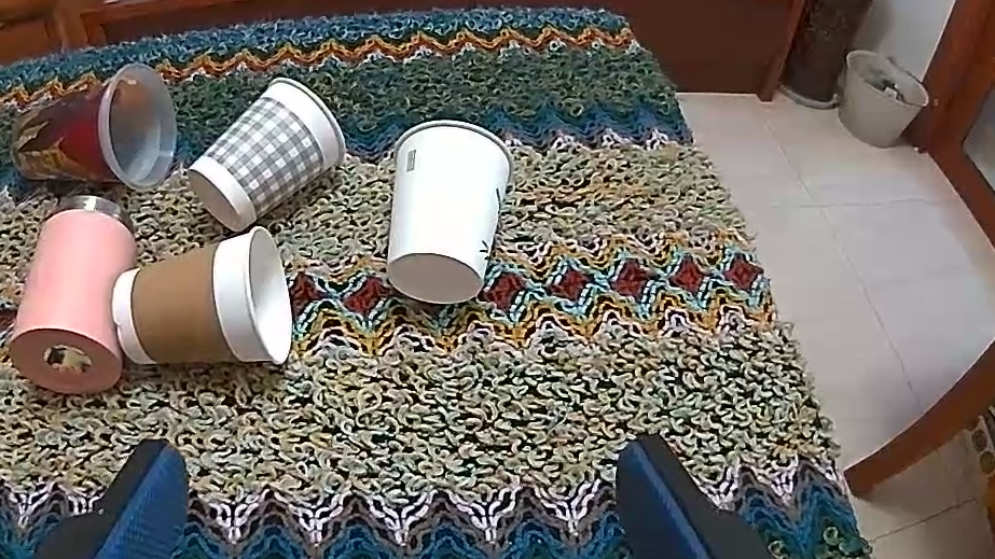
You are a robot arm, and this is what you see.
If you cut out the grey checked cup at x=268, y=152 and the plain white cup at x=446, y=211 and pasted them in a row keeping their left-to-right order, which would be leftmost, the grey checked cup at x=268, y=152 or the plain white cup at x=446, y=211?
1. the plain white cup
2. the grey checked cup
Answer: 2.
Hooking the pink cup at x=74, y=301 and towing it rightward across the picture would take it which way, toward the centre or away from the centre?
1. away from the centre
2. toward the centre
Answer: 2.
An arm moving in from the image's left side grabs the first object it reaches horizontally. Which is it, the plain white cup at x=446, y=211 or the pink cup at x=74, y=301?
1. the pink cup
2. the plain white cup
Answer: 1.
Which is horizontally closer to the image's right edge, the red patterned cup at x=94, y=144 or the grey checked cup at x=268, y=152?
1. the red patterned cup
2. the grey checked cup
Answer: 2.
